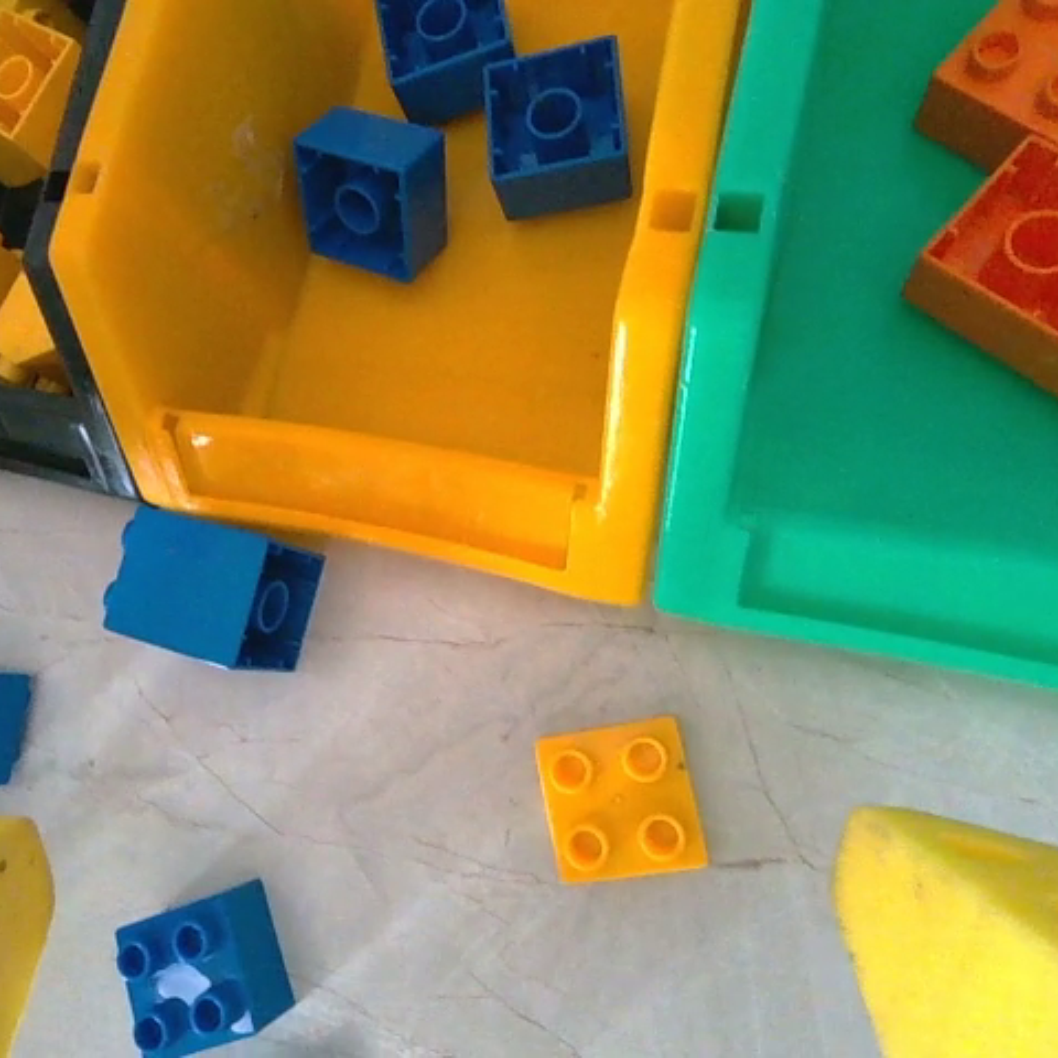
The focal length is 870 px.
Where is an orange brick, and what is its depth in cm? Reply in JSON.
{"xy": [618, 792], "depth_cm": 18.6}
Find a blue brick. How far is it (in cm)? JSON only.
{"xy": [373, 175], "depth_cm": 20.7}
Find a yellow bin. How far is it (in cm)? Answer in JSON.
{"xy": [470, 417], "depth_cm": 21.7}
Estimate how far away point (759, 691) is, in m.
0.19
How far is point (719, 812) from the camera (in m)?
0.19
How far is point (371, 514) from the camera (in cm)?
18.5
